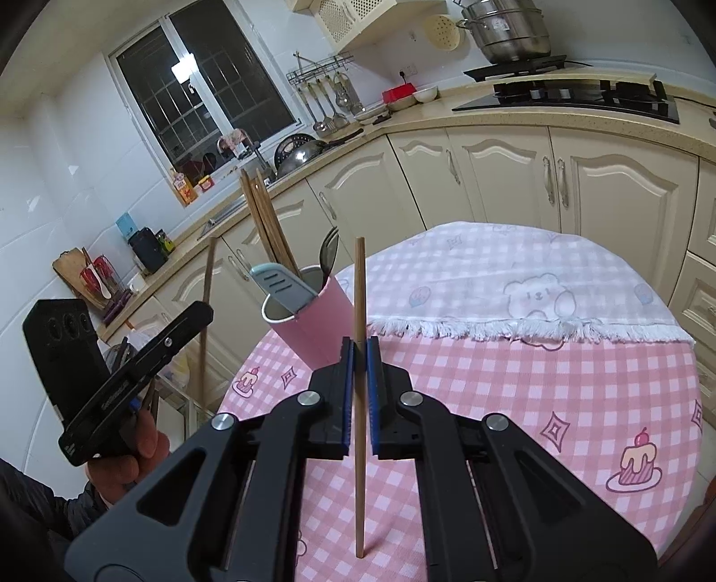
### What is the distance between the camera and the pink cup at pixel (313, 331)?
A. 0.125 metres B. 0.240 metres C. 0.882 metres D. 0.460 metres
B. 0.240 metres

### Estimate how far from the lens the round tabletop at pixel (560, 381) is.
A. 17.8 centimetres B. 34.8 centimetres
A. 17.8 centimetres

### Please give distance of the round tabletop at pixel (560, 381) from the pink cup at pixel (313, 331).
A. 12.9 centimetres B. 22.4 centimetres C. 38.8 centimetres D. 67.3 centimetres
B. 22.4 centimetres

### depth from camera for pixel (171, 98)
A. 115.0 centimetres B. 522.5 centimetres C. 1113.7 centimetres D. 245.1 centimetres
A. 115.0 centimetres

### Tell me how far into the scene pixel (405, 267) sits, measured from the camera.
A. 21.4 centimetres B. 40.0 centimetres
B. 40.0 centimetres

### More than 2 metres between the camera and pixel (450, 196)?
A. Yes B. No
B. No

